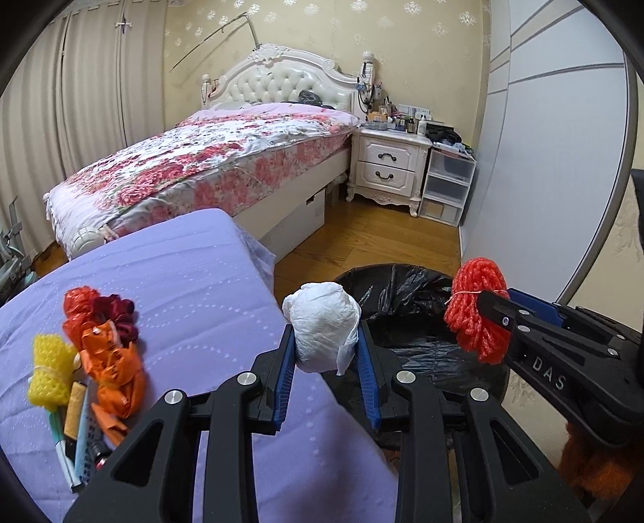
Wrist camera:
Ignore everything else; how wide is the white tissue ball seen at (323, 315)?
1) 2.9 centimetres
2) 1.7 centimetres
1
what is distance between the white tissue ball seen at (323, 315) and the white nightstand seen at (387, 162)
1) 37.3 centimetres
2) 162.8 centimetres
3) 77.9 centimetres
2
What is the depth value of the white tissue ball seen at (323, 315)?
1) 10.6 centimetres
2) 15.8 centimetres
1
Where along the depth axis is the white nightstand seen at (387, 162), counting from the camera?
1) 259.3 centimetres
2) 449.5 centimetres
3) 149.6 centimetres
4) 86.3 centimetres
3
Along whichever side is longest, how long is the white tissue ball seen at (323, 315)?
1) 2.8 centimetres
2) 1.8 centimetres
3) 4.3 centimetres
3
